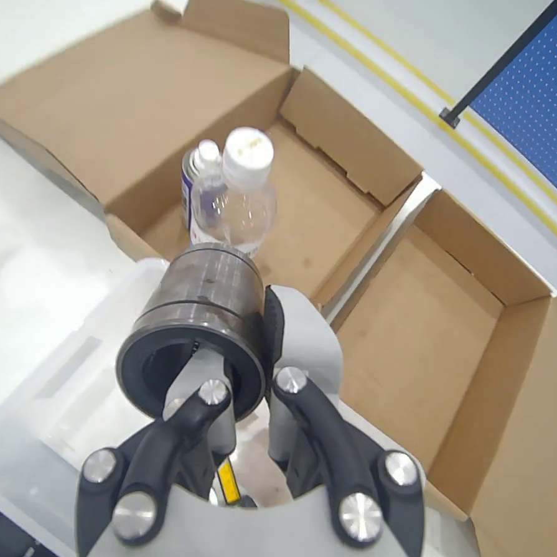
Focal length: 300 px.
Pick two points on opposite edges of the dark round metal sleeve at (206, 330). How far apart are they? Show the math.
Actual size ≈ 5.0 cm
Opposite edges: (131, 329), (265, 332)
Size in the image = √((265 - 131)² + (332 - 329)²) = 134 px
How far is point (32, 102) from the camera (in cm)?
33.7
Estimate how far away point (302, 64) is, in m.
1.631
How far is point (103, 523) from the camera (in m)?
0.061
